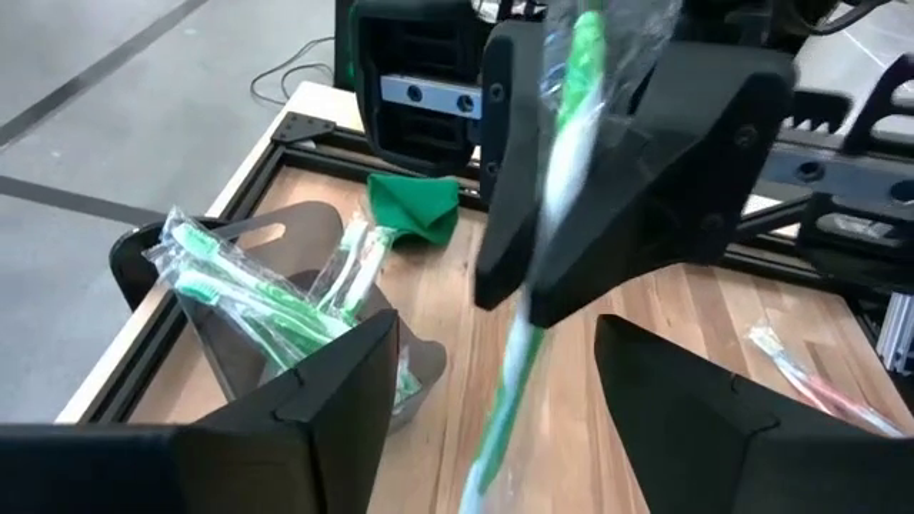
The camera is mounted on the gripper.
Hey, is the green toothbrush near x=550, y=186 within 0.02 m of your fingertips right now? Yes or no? No
